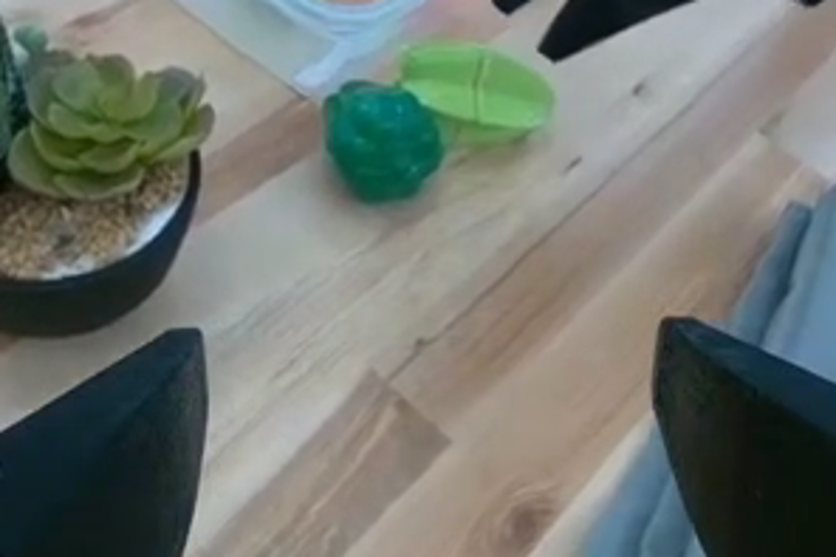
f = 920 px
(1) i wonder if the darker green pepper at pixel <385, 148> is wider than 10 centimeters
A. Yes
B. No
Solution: B
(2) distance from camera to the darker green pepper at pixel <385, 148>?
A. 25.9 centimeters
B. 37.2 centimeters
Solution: B
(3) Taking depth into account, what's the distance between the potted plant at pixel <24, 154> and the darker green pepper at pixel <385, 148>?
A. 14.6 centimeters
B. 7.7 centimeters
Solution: A
